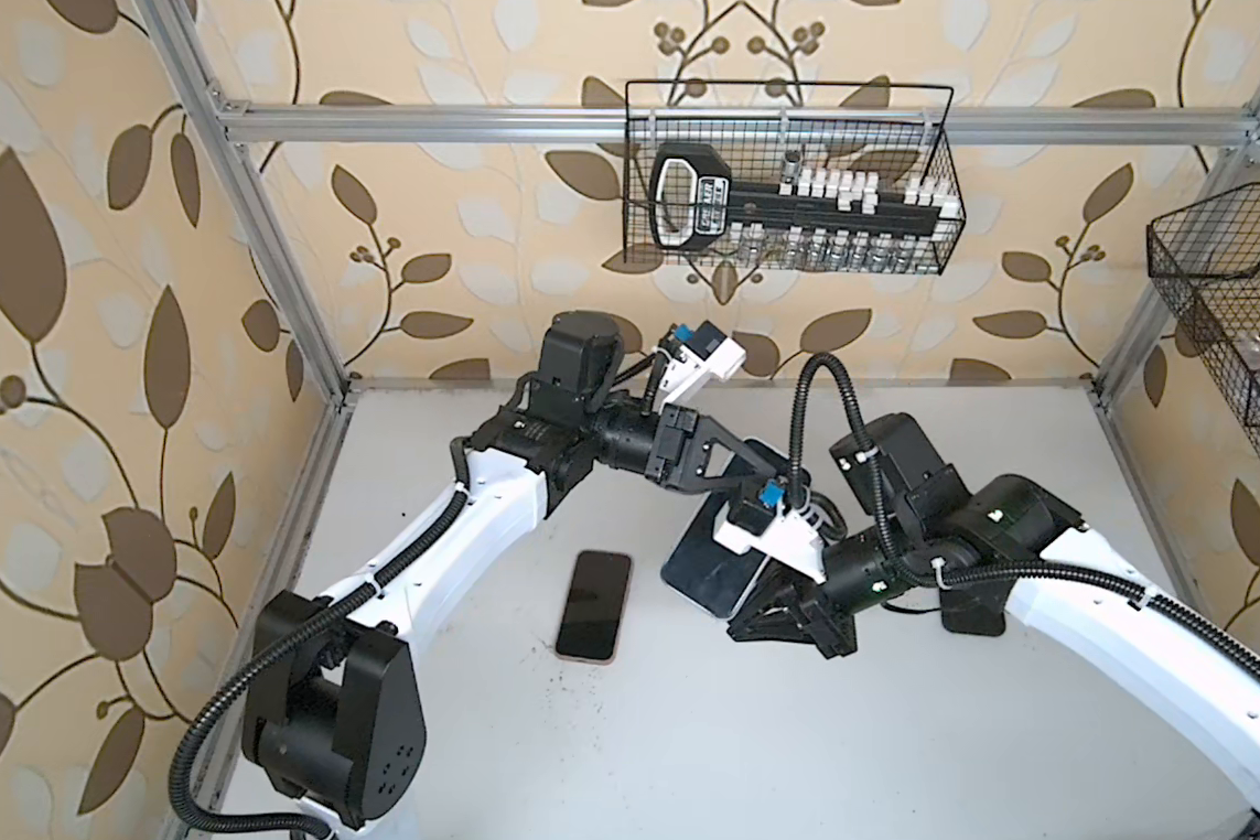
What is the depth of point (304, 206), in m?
1.042
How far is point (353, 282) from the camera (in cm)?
112.4
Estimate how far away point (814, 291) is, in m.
1.136
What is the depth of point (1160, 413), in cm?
115.7
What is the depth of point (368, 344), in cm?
121.8
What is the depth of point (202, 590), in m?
0.948
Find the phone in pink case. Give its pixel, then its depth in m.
(592, 618), 0.969 m
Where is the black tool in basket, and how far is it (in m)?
(696, 204), 0.853 m
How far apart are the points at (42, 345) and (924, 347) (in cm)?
105.5
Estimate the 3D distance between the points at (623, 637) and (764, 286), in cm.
51.4
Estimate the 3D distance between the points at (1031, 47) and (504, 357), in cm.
79.0
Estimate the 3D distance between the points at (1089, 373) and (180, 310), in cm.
124.0
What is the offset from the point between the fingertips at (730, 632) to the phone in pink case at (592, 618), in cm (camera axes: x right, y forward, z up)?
-14.5, 27.5, -4.0
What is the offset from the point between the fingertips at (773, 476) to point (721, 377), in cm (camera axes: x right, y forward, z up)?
-4.3, 1.6, 8.6
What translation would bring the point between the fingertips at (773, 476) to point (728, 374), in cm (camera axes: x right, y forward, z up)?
-3.7, 1.7, 8.9
